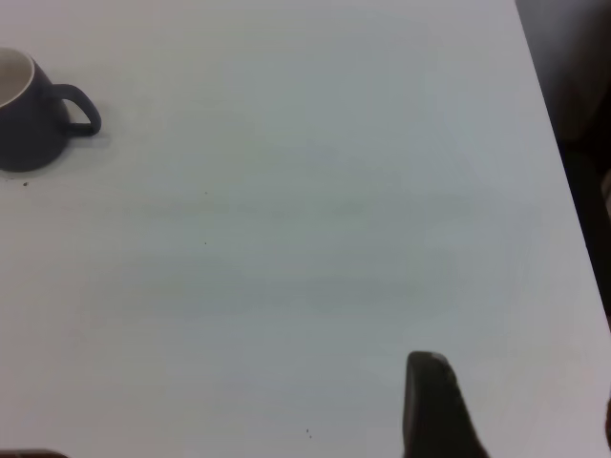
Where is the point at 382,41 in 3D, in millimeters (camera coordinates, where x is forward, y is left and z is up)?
(638, -90, 211)

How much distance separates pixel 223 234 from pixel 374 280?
0.463ft

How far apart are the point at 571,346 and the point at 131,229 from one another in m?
0.39

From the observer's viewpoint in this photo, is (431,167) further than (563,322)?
Yes

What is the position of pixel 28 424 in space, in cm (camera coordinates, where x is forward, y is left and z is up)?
(44.6, 20.7, -14.5)

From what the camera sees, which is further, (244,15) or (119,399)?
(244,15)

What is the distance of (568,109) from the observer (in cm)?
109.2

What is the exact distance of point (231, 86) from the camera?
0.61m

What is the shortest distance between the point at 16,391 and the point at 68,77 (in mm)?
325

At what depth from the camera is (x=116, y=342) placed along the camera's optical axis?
1.564ft

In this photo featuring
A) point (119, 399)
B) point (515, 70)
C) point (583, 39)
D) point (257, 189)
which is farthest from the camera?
point (583, 39)

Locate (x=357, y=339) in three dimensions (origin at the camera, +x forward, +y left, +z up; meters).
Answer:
(0.479, -0.047, -0.087)

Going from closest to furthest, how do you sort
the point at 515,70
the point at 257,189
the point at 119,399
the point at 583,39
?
1. the point at 119,399
2. the point at 257,189
3. the point at 515,70
4. the point at 583,39

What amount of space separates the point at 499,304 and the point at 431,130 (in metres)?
0.19

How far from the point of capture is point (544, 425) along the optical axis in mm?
447

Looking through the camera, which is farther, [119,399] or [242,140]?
[242,140]

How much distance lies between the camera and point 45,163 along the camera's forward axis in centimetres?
55.3

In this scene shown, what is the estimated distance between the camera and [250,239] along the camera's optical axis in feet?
1.72

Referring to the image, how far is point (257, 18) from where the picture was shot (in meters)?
0.65

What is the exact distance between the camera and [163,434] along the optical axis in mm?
443

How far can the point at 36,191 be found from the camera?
0.55 metres

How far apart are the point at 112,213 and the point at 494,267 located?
346 millimetres

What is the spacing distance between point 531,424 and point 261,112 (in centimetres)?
37.4
